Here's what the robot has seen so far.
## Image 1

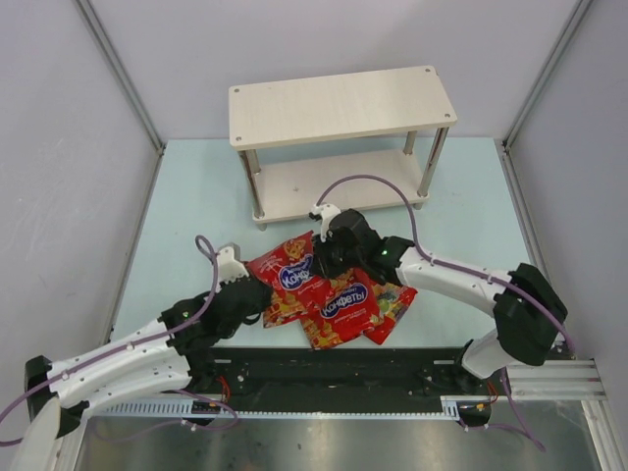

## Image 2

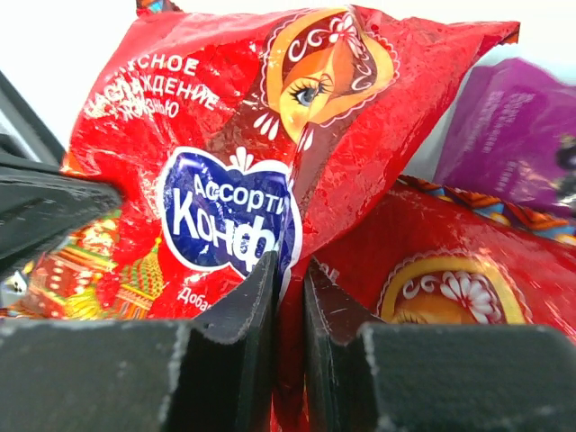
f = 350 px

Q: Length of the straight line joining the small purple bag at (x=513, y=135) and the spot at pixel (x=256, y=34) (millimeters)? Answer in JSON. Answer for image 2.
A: {"result_mm": 130}
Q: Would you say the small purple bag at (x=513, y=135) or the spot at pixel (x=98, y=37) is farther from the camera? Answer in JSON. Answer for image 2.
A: {"result": "spot at pixel (x=98, y=37)"}
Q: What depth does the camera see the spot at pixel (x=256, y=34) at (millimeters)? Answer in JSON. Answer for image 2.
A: {"result_mm": 154}
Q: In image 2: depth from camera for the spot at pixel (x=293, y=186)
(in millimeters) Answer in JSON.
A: {"result_mm": 124}
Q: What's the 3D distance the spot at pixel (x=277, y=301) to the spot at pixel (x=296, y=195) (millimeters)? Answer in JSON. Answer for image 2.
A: {"result_mm": 36}
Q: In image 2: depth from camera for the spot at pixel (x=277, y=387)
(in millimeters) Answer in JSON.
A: {"result_mm": 113}
